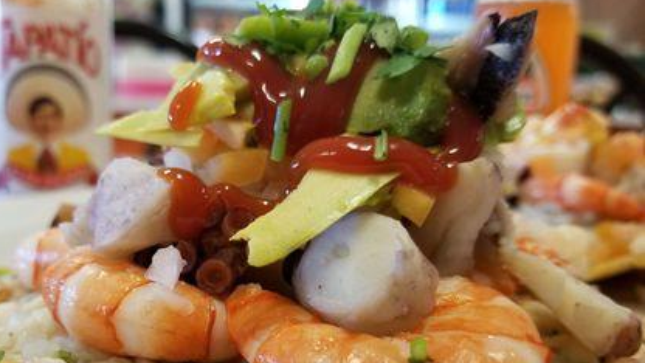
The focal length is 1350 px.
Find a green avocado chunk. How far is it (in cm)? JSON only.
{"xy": [403, 104], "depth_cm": 23.8}
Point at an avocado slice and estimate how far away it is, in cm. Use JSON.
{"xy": [309, 213], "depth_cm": 22.7}
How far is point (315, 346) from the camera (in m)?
0.211
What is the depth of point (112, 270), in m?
0.240
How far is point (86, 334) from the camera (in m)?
0.239
